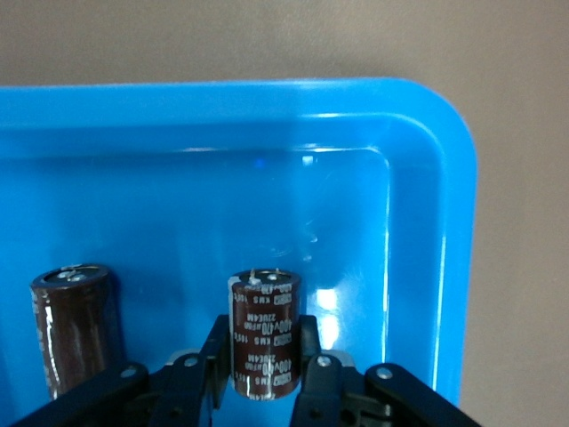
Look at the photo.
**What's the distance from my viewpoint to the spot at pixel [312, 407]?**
approximately 88mm

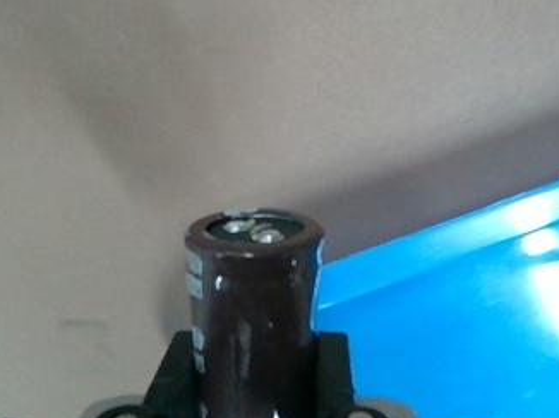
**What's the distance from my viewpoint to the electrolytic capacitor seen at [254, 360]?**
approximately 138mm

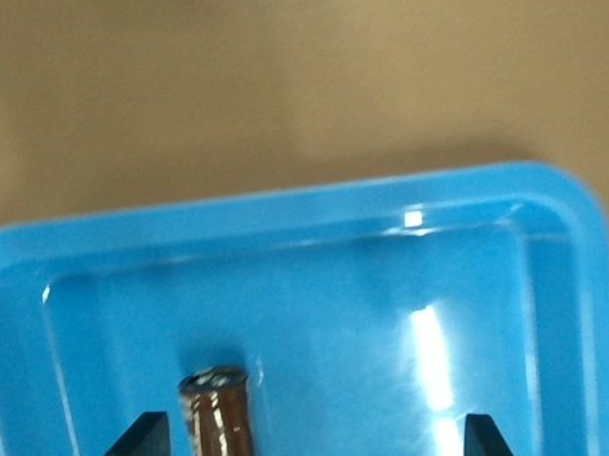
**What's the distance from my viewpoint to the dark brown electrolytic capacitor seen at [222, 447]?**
approximately 202mm

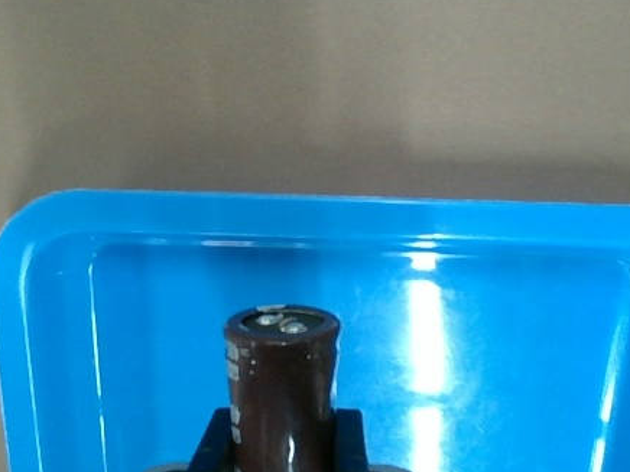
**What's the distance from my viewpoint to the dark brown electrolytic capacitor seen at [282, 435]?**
approximately 132mm

